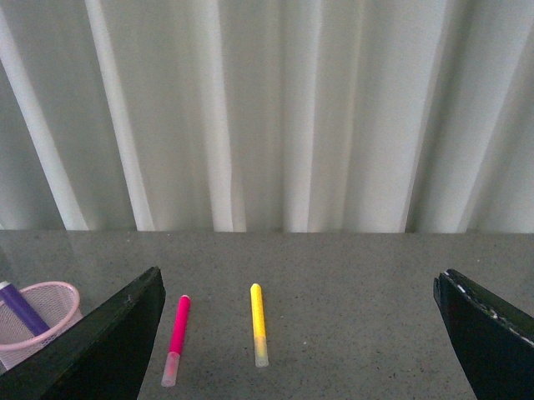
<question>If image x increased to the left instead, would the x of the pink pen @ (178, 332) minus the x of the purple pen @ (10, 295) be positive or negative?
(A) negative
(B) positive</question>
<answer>A</answer>
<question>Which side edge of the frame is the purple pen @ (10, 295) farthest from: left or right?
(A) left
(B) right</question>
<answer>B</answer>
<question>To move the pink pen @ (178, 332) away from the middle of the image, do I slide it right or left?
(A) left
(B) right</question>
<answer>A</answer>
